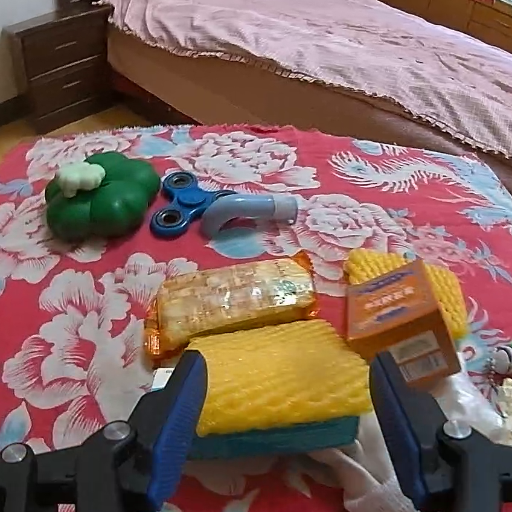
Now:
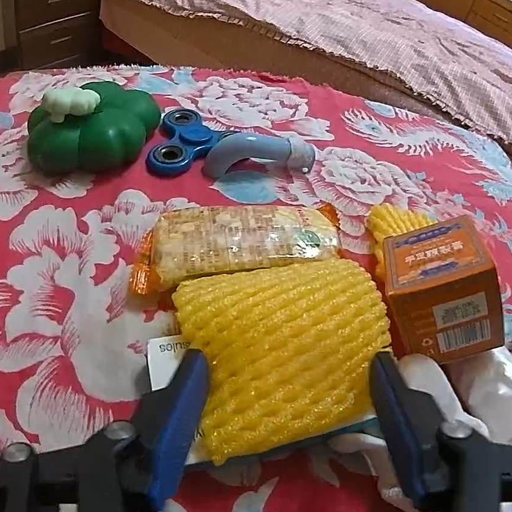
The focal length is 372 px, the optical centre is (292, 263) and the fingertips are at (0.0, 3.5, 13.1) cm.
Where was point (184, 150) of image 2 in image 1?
[182, 213]
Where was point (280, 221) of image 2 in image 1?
[261, 276]
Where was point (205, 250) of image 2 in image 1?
[202, 311]
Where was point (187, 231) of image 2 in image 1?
[185, 296]
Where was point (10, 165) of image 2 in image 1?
[33, 232]
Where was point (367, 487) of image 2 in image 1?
[334, 498]
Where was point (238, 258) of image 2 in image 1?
[230, 314]
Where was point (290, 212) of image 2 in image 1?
[269, 267]
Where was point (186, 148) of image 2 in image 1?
[184, 211]
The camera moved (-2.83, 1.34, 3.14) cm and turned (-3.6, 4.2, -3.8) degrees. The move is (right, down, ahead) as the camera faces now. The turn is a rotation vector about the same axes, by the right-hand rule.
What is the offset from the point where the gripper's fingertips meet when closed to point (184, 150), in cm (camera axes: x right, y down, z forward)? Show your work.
Same point in image 1: (182, 213)
Lens distortion: small
Corrected for the turn = (182, 213) rotated by (3.6, -4.2, 3.8) degrees = (155, 179)
Shift in x = 155 - 184 = -29 px
Pixels from centre = 155 - 292 = -137 px
Depth = (focal length * move right - pixels from centre * move ahead) / shift = (372 * (-2.83) - (-137) * 3.14) / (-29) = (-1052.76 - (-430.18)) / (-29) = -622.58 / (-29) = 21.5 cm
Right of the camera ~ -6.6 cm
Down from the camera ~ -7.0 cm
From the fingertips = (right, down, depth) - fingertips = (-6.6, -7.0, 21.5) - (0.0, 3.5, 13.1) = (-6.6, -10.5, 8.4) cm
If I closed now, would that point be between the fingertips? no
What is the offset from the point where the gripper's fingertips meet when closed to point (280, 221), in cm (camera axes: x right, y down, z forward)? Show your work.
Same point in image 1: (261, 276)
Lens distortion: small
Corrected for the turn = (261, 276) rotated by (3.6, -4.2, 3.8) degrees = (233, 250)
Shift in x = 233 - 280 = -47 px
Pixels from centre = 233 - 292 = -59 px
Depth = (focal length * move right - pixels from centre * move ahead) / shift = (372 * (-2.83) - (-59) * 3.14) / (-47) = (-1052.76 - (-185.26)) / (-47) = -867.5 / (-47) = 18.5 cm
Right of the camera = (x - centre x) * depth / focal length = (280 - 292) * 18.5 / 372 = -0.6 cm
Down from the camera = (y - centre y) * depth / focal length = (221 - 263) * 18.5 / 372 = -2.1 cm
From the fingertips = (right, down, depth) - fingertips = (-0.6, -2.1, 18.5) - (0.0, 3.5, 13.1) = (-0.6, -5.6, 5.4) cm
If I closed now, would that point be between the fingertips? no
